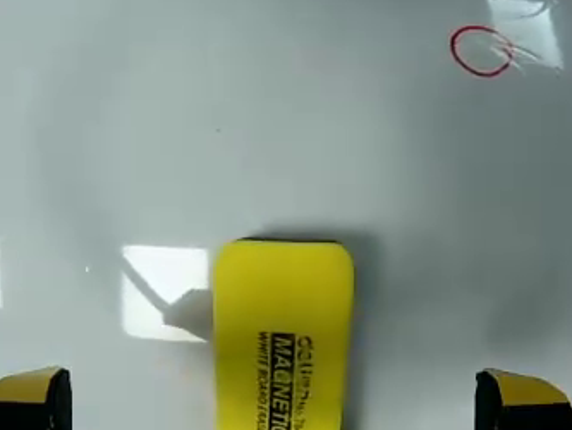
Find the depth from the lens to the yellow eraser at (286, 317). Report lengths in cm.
~12.2 centimetres

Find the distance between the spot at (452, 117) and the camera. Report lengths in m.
~0.145 metres

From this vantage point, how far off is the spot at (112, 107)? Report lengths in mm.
~158 millimetres

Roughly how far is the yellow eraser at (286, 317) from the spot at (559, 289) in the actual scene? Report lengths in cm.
~13.4 centimetres

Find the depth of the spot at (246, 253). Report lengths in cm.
~12.5 centimetres

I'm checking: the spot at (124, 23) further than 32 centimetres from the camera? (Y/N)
N

